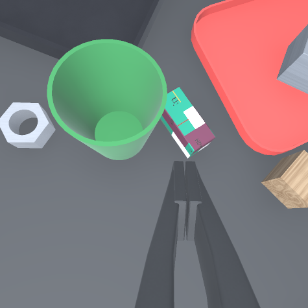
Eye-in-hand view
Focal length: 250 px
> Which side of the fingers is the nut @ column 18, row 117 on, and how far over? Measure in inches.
6.1 inches left
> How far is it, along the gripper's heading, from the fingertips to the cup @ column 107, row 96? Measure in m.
around 0.100 meters
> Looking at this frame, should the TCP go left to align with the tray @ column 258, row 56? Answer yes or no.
no
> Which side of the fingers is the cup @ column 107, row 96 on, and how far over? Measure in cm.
6.7 centimeters left
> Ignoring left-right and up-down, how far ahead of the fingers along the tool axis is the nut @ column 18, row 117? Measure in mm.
around 98 millimeters
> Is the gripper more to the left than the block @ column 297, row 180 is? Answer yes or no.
yes
